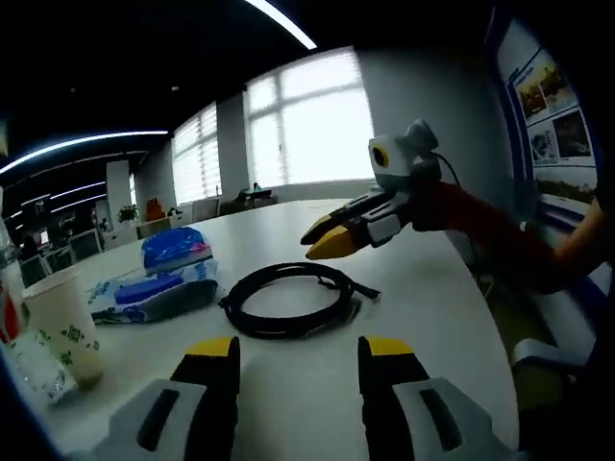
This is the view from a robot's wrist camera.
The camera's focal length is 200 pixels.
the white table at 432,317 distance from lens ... 15 cm
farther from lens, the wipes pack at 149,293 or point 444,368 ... the wipes pack at 149,293
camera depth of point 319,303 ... 20 cm
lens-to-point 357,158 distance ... 229 cm
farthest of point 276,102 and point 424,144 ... point 276,102
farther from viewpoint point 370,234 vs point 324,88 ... point 324,88
